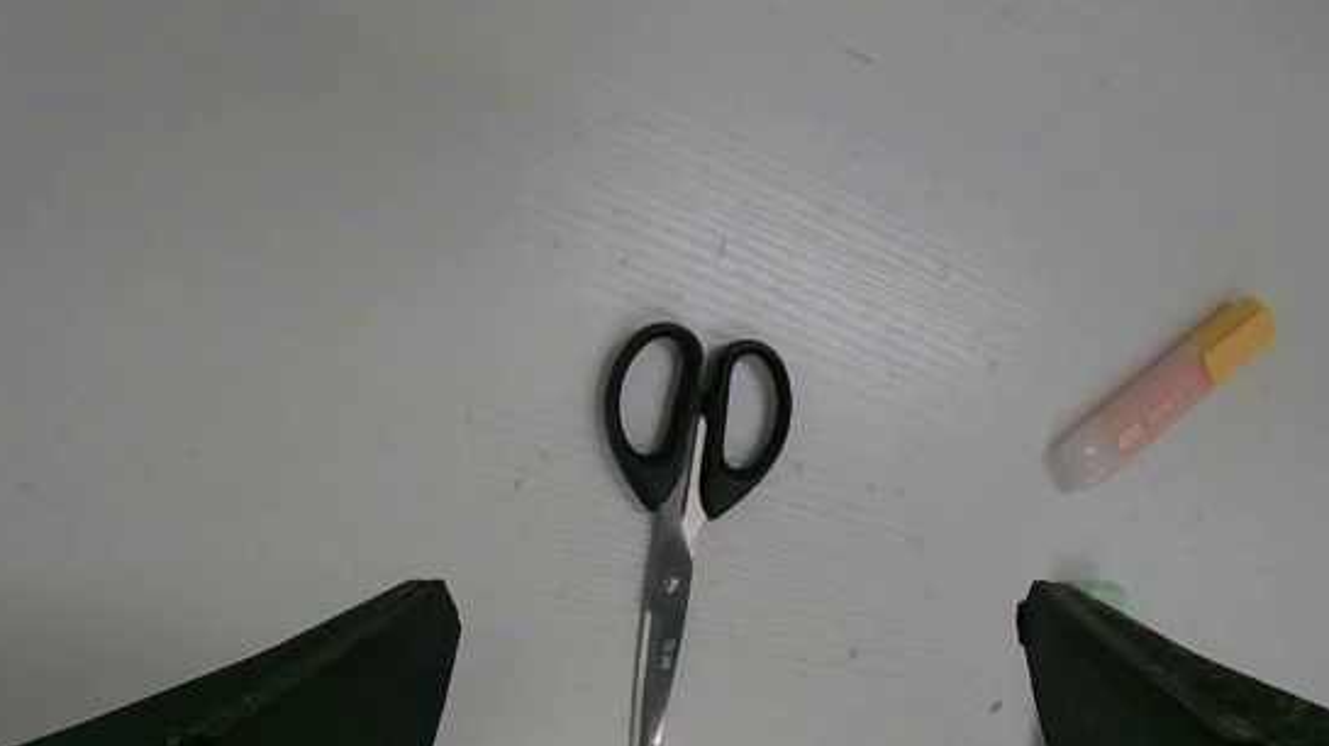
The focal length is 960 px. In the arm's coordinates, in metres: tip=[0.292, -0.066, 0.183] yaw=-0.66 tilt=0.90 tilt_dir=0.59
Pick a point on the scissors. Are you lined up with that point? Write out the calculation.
Scissors: pixel (688, 488)
Where the gripper would land if lowered straight down: (560, 521)
Error right in the image ~ 0.042 m
Error up in the image ~ 0.010 m
Image right, in the arm's axes = (cos(yaw), sin(yaw)) = (cos(-0.66), sin(-0.66)) = (0.790, -0.613)
Image up, in the arm's axes = (-sin(yaw), cos(yaw)) = (0.613, 0.790)
Move = error right * image right + error up * image up = 0.042 * (0.790, -0.613) + 0.010 * (0.613, 0.790) = (0.039, -0.018) m
New position = tip + move = (0.292, -0.066) + (0.039, -0.018) = (0.331, -0.084) m
Distance to move = sqrt(0.039**2 + (-0.018)**2) = 0.043 m
Lined up (within 0.02 m)? 0.043 >= 0.02, so no
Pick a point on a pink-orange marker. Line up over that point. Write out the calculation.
Pink-orange marker: pixel (1242, 325)
Where the gripper would land if lowered straight down: (560, 521)
Error right in the image ~ 0.277 m
Error up in the image ~ 0.073 m
Image right, in the arm's axes = (cos(yaw), sin(yaw)) = (cos(-0.66), sin(-0.66)) = (0.790, -0.613)
Image up, in the arm's axes = (-sin(yaw), cos(yaw)) = (0.613, 0.790)
Move = error right * image right + error up * image up = 0.277 * (0.790, -0.613) + 0.073 * (0.613, 0.790) = (0.264, -0.112) m
New position = tip + move = (0.292, -0.066) + (0.264, -0.112) = (0.556, -0.178) m
Distance to move = sqrt(0.264**2 + (-0.112)**2) = 0.287 m
Lined up already (within 0.02 m)? 0.287 >= 0.02, so no
